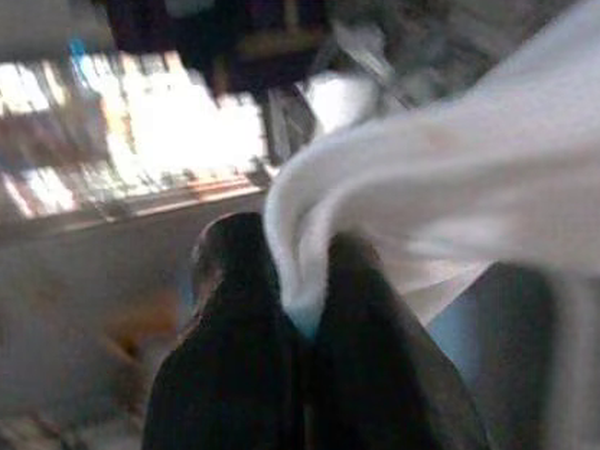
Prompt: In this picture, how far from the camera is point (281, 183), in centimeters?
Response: Point (281, 183) sits about 7.5 centimeters away.

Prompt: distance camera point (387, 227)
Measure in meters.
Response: I'd say 0.085 meters.

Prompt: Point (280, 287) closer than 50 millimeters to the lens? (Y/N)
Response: N

